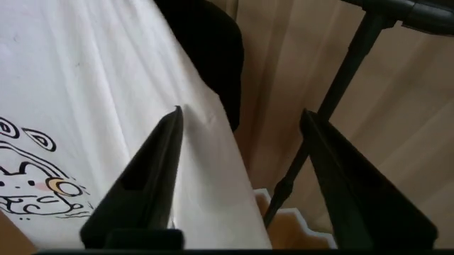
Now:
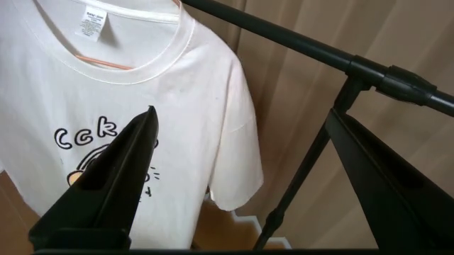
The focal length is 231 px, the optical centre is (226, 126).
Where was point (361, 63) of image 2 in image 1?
out of view
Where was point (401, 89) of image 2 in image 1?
[438, 18]
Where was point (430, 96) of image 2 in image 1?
out of view
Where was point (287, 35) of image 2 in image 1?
out of view
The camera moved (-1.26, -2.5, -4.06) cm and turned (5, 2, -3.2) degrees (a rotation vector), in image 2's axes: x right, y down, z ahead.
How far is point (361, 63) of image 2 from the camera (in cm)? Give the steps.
In image 1: out of view, so can't triangulate
Depth ≈ 27.0 cm
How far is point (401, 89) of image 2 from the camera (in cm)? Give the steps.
In image 1: (438, 18)
Lens distortion: small
Corrected for the turn = (438, 18) rotated by (-5, -2, 3.2) degrees = (422, 55)
Parallax in y = 55 - 89 = -34 px
Pixels from centre = 55 - 126 = -71 px
Depth = (focal length * move down - pixels from centre * move ahead) / parallax = (231 * (-2.5) - (-71) * (-4.06)) / (-34) = (-577.5 - 288.26) / (-34) = -865.76 / (-34) = 25.5 cm
